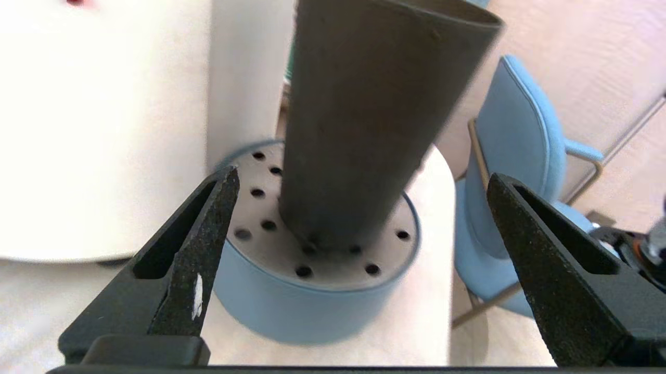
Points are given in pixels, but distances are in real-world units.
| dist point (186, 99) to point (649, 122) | 135.6 centimetres |
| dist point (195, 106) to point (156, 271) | 10.2 centimetres |
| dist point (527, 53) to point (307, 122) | 107.3 centimetres |
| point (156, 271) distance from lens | 8.8 centimetres |
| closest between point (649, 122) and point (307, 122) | point (307, 122) |
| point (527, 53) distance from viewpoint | 97.8 centimetres |
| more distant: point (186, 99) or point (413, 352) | point (413, 352) |
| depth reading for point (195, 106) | 16.5 centimetres |
